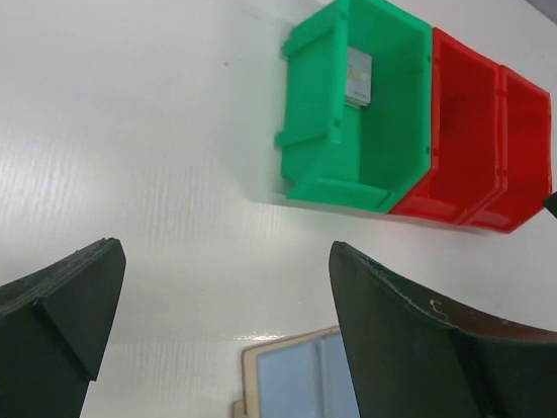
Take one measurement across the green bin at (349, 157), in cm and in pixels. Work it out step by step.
Real size ≈ 13.1 cm
Edges: (287, 89), (430, 99)
Size in the image = √((430 − 287)² + (99 − 89)²) = 143 px
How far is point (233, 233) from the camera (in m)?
0.338
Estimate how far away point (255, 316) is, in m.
0.345
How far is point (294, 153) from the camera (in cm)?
34.5
